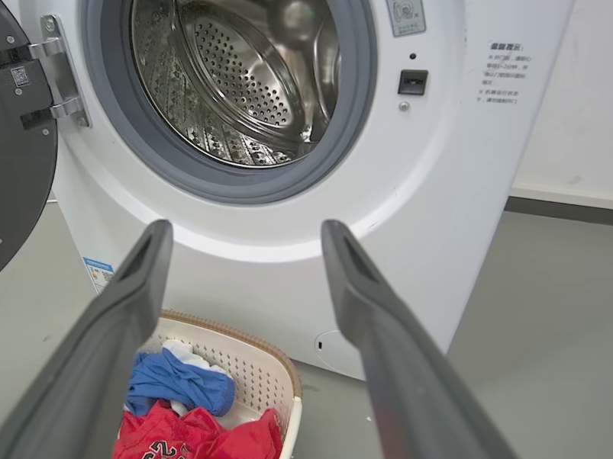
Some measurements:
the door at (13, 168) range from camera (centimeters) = 39.6
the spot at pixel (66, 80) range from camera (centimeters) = 42.3
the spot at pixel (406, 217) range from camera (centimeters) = 41.2
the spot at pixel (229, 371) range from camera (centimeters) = 56.4
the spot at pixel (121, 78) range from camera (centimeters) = 44.4
